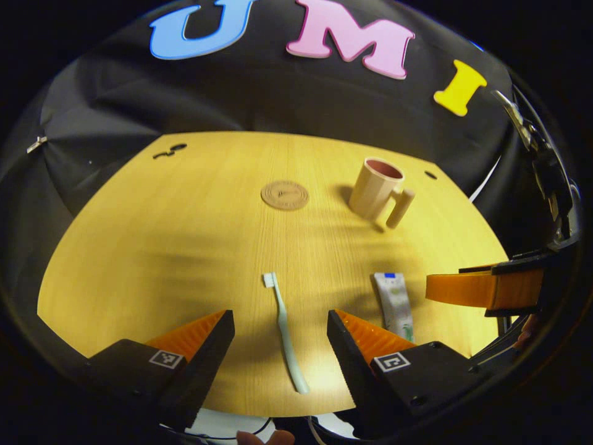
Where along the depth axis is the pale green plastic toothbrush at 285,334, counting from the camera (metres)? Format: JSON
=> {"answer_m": 0.191}
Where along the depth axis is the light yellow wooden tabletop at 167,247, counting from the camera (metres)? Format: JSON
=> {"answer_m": 0.254}
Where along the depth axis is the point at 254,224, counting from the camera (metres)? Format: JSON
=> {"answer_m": 0.316}
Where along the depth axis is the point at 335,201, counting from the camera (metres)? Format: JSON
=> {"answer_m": 0.389}
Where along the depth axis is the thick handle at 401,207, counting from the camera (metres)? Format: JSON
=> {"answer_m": 0.273}
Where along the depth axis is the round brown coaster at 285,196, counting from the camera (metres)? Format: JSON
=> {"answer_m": 0.377}
